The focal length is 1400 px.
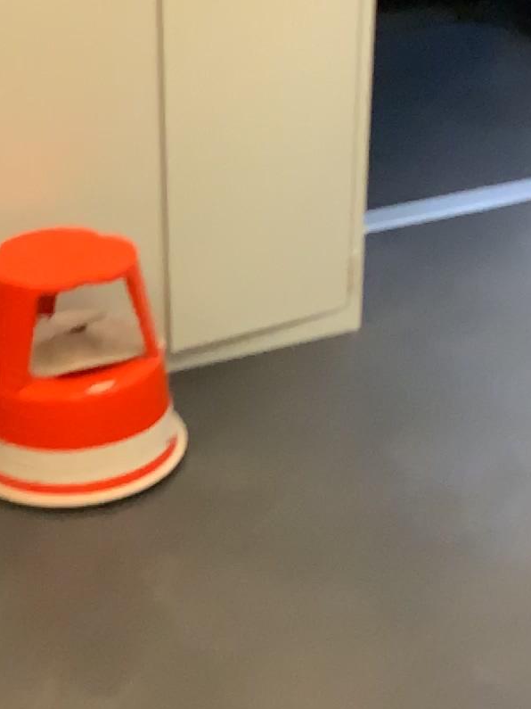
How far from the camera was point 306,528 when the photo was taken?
8.47 ft

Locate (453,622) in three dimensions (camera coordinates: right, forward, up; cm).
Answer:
(31, 234, -44)

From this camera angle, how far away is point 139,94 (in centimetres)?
282

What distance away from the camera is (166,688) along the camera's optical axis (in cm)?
219

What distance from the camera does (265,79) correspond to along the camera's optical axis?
2934mm

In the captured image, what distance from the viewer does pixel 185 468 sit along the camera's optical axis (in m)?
2.76

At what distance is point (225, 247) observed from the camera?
120 inches

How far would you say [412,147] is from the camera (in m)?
4.38

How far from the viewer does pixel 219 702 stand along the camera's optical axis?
7.10 ft

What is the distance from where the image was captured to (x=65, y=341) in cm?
268

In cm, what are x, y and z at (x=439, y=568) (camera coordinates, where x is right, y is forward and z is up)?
(30, 247, -37)
